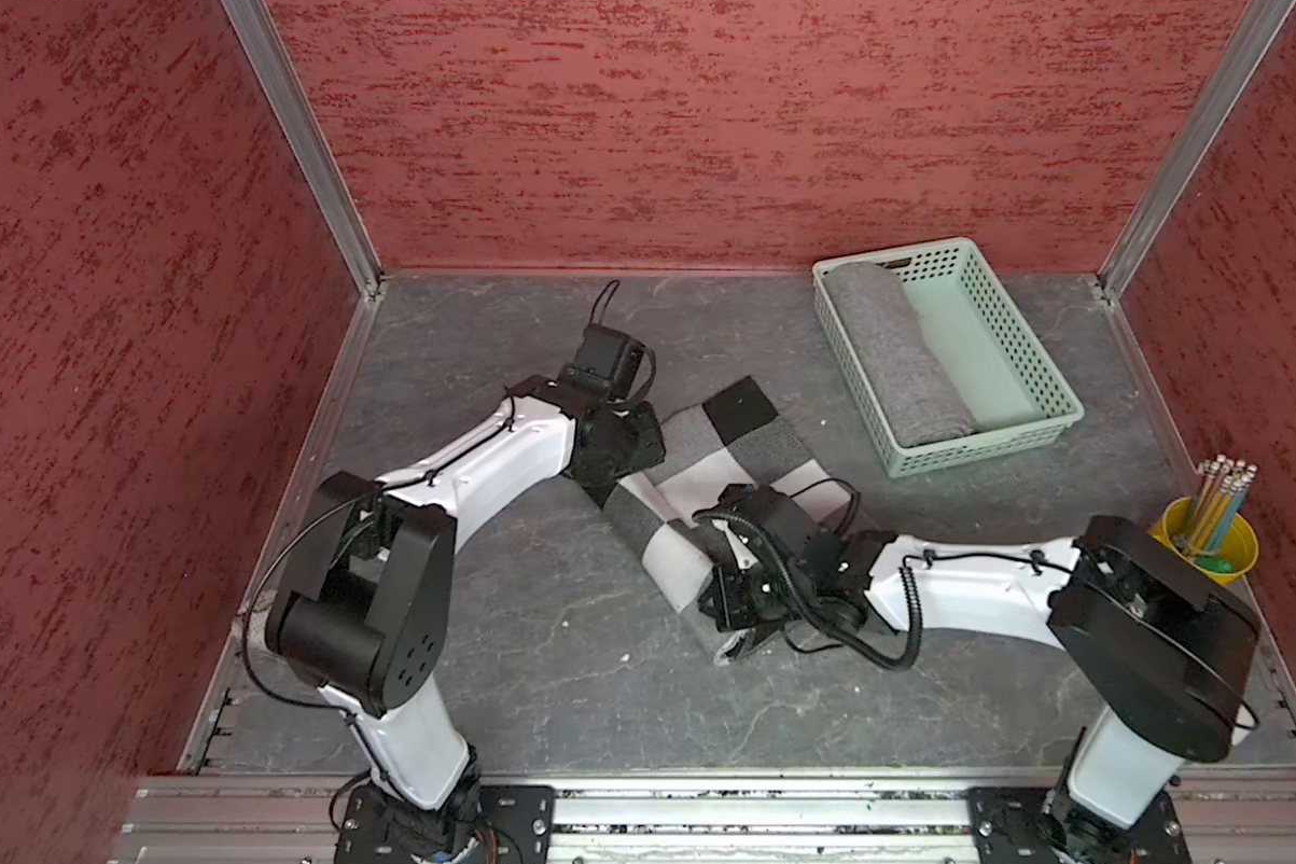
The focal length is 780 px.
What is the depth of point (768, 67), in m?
0.976
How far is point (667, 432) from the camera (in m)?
1.038
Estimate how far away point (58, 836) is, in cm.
68.1
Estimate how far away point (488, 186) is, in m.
1.132
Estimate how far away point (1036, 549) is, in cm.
52.8
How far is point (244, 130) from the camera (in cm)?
95.3
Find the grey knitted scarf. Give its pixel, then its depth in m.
(876, 304), 1.088 m
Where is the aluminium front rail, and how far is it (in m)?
(289, 830), 0.769 m
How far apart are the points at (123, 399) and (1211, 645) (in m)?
0.920
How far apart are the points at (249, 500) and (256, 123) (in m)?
0.468
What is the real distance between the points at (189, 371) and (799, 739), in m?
0.757
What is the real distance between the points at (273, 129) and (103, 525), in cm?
53.1
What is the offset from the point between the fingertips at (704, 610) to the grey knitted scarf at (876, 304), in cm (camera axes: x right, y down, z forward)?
23.9, -35.6, 21.1
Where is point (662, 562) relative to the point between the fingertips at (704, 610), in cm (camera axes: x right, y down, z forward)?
-4.8, -5.1, 0.8
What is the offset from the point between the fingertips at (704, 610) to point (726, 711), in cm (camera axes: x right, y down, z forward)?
2.4, 9.2, -4.8
